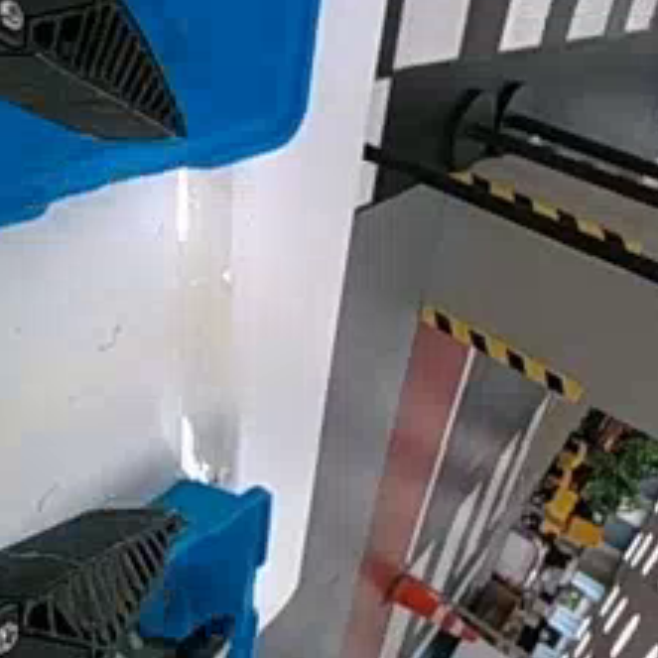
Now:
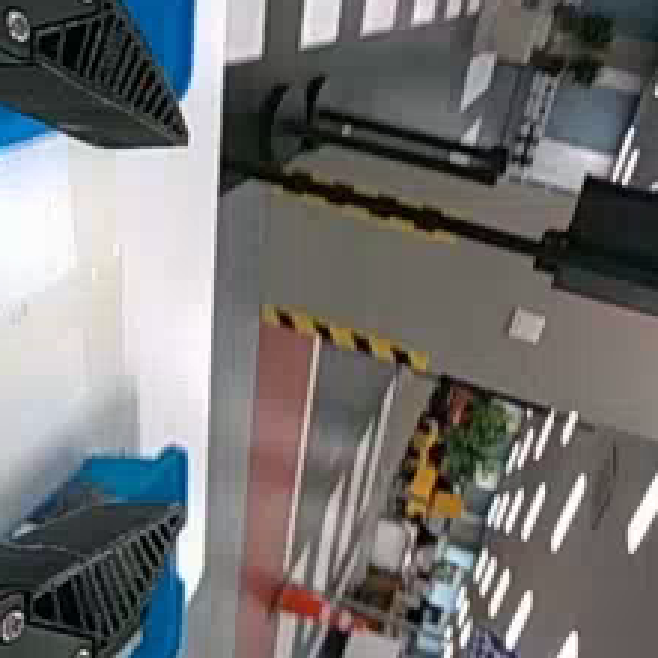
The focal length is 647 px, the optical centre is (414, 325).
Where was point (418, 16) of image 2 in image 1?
[632, 23]
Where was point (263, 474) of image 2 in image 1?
[400, 461]
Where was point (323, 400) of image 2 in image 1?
[471, 403]
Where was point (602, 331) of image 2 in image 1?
out of view
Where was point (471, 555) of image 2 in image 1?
[601, 587]
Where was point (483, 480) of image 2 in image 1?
[627, 513]
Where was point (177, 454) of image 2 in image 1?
[263, 493]
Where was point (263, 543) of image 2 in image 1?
[390, 530]
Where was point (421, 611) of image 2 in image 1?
[538, 631]
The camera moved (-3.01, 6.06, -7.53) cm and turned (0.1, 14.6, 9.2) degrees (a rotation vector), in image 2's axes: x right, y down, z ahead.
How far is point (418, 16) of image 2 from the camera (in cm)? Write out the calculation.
In image 1: (632, 23)
Lens distortion: small
Without the rotation = (632, 23) rotated by (-0.1, -14.6, -9.2) degrees = (412, 20)
Disparity in x = 412 − 418 = -6 px, too small to triangulate
Estimated depth ≈ 394.5 cm
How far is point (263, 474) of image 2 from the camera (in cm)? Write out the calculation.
In image 1: (400, 461)
Lens distortion: small
Without the rotation = (400, 461) rotated by (-0.1, -14.6, -9.2) degrees = (254, 481)
Disparity in x = 254 − 263 = -9 px, too small to triangulate
Estimated depth ≈ 374.6 cm
